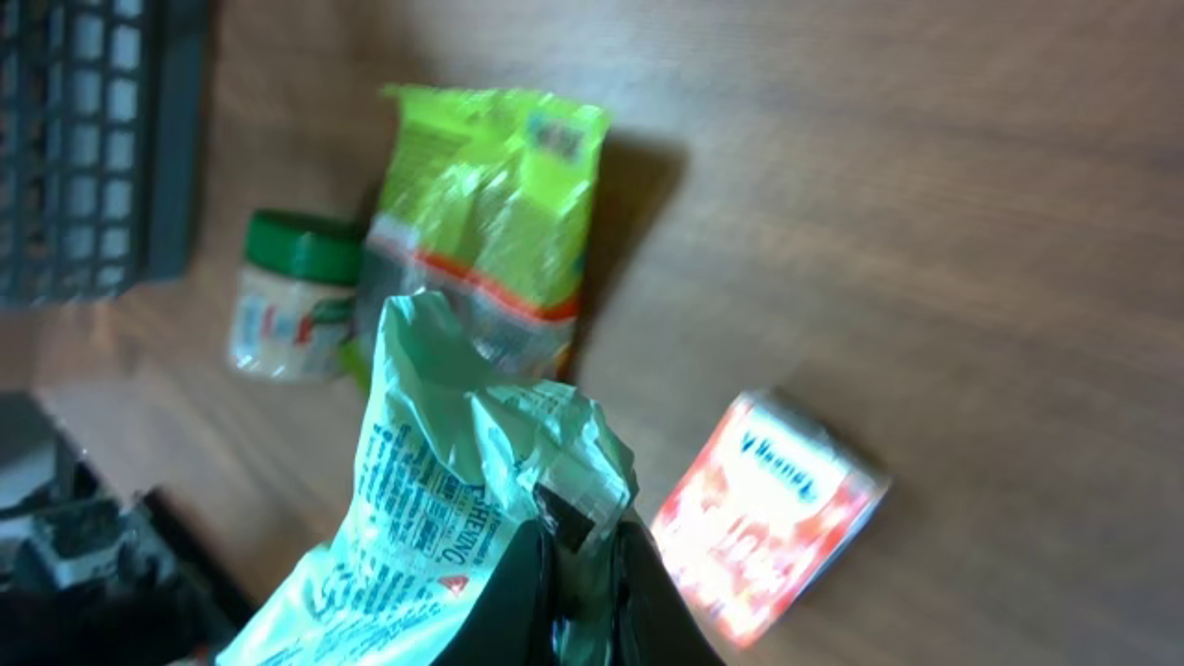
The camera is 22.0 centimeters above the work surface.
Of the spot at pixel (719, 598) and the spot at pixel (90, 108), the spot at pixel (719, 598) is lower.
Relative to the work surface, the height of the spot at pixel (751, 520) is 2.7 centimeters.
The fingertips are 14.3 centimeters off the work surface.
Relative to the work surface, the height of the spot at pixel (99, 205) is 6.3 centimeters.
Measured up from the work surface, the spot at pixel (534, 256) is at 2.4 centimeters.
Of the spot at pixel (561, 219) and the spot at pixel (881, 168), the spot at pixel (561, 219) is higher.
